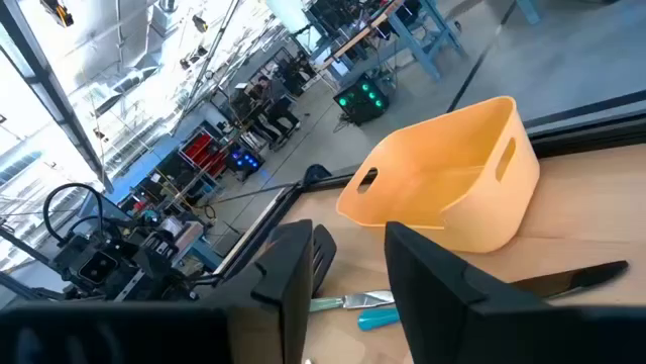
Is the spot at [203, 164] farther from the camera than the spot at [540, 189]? Yes.
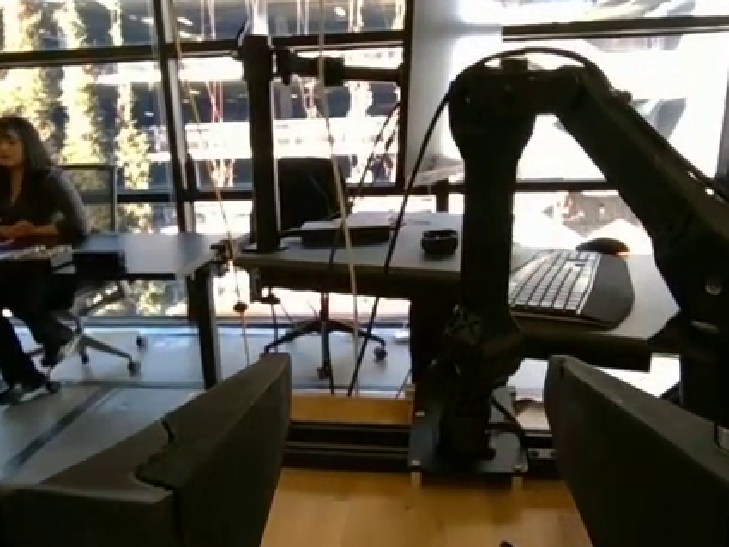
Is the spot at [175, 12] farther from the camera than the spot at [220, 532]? Yes.
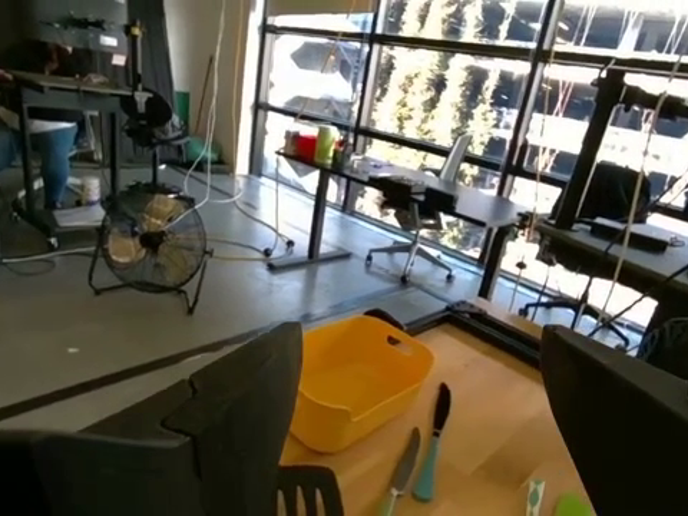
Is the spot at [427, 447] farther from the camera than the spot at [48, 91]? No.
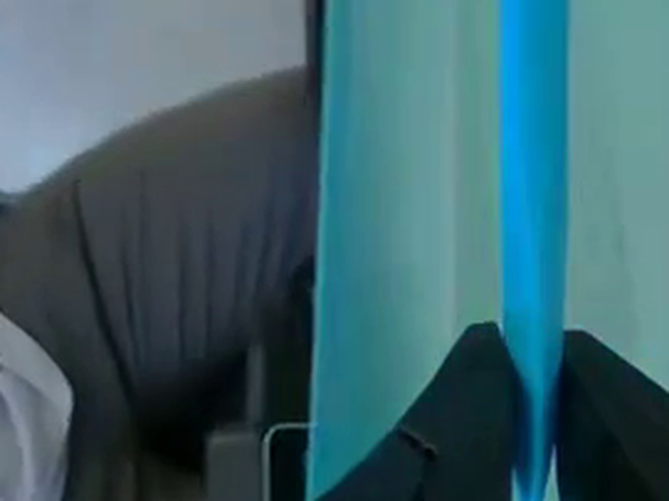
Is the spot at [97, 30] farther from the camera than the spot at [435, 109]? Yes.
